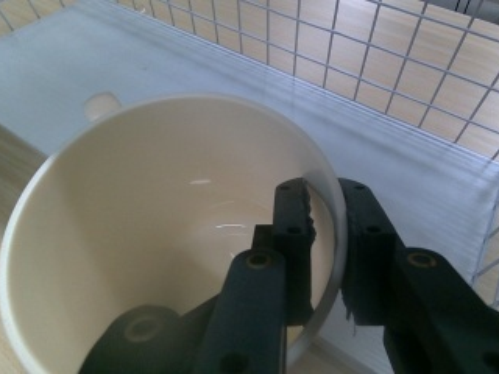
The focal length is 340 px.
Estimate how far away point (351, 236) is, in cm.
8.1
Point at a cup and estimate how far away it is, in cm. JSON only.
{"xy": [144, 203], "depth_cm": 15.3}
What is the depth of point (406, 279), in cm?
6.4
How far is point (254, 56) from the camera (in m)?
0.297
